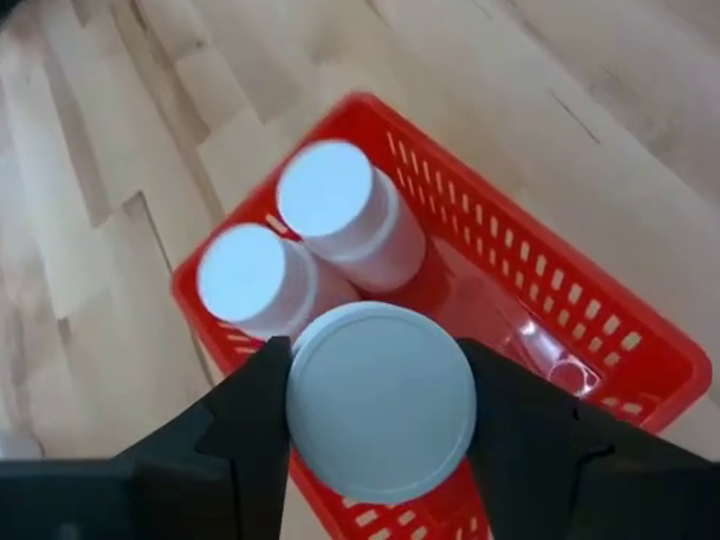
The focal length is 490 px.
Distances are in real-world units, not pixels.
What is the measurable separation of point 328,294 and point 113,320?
0.159 m

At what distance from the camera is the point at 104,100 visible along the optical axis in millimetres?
338

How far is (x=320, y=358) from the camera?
0.088 metres

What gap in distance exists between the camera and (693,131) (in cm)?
20.5

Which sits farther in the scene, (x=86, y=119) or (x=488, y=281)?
(x=86, y=119)

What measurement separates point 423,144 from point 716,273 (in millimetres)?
120

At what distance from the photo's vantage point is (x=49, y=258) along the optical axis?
0.311m

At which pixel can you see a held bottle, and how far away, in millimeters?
[381,398], 88 millimeters

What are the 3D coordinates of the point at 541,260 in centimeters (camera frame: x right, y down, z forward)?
(5.9, -0.3, 16.5)

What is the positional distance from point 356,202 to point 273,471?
0.100 metres

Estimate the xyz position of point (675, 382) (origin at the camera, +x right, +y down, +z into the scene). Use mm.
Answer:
(85, 30, 136)

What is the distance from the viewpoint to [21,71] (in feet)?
1.277

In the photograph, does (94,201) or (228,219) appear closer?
(228,219)

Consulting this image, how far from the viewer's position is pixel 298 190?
172 millimetres

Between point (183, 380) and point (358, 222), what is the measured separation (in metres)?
0.146

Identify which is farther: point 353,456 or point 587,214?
point 587,214

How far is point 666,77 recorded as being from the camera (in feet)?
0.702

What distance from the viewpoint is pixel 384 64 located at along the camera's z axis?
26.3cm
